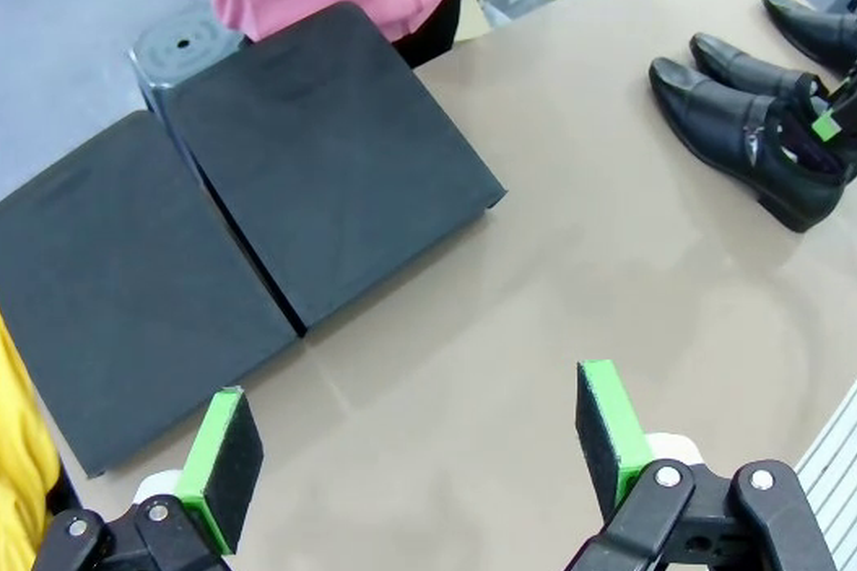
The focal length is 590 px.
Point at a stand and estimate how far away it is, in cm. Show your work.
Pixel: (326, 152)
Endpoints: (232, 216), (424, 88)
Size in pixels = √((424 − 232)² + (216 − 88)²) = 231 px
Real size ≈ 21.2 cm
Depth = focal length × real size ÷ size in pixels = 590 × 21.2 ÷ 231 = 54.1 cm
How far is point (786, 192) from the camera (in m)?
0.543
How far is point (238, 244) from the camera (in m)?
0.473
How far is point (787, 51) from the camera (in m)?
0.715
